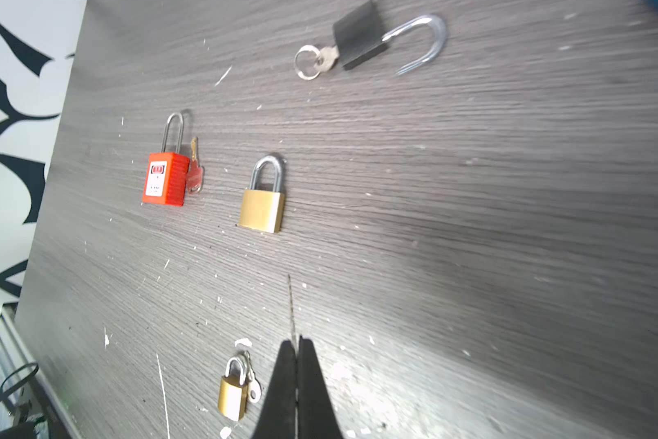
To be horizontally centred in the wrist-camera photo, does the red padlock seen at 168,165 need to move right or left? Answer: Right.
What displacement of the red padlock seen at 168,165, in camera-frame left/right, up/down and forward/back, would make it coincide with the small brass padlock seen at 263,203? (in cm) Answer: 9.4 cm to the right, then 3.1 cm down, then 5.6 cm back.
